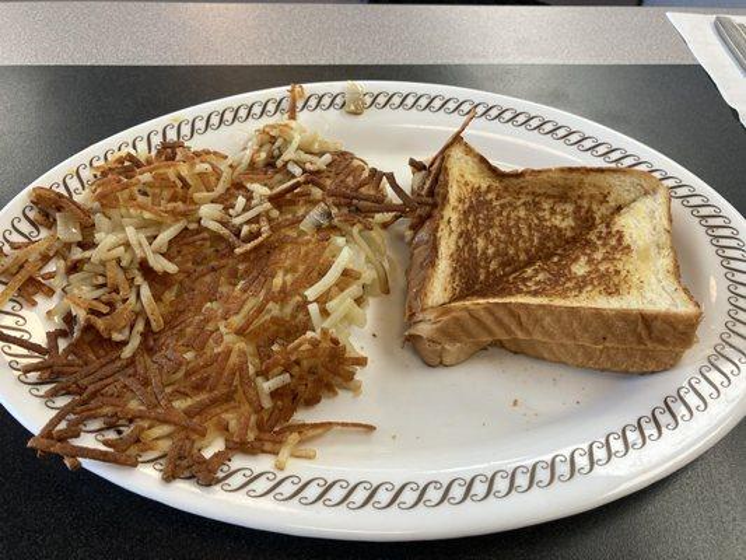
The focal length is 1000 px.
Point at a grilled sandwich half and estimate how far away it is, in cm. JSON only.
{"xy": [546, 266], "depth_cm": 40.7}
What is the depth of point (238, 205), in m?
0.412
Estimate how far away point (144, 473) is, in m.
0.332
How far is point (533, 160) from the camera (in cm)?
47.0
